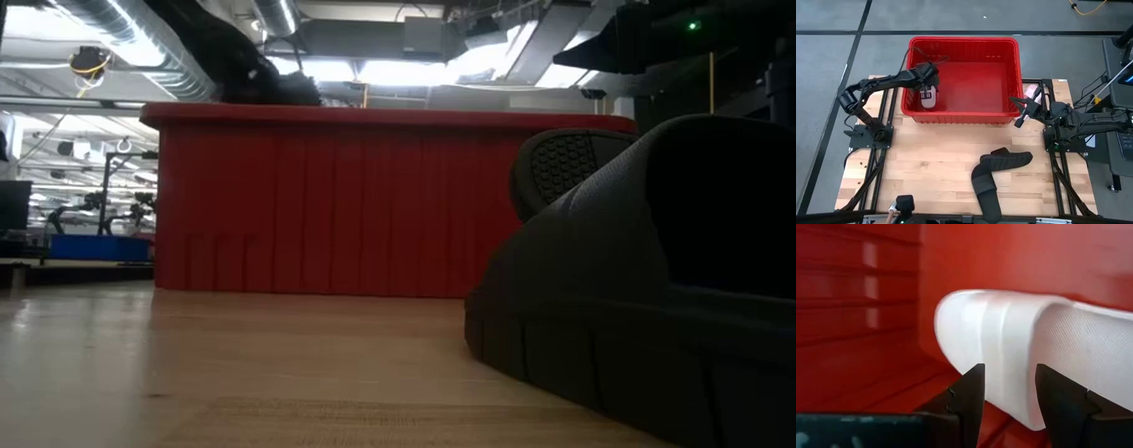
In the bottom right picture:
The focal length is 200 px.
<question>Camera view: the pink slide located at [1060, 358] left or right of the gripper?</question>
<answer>right</answer>
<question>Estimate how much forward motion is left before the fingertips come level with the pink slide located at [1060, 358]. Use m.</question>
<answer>0.053 metres</answer>
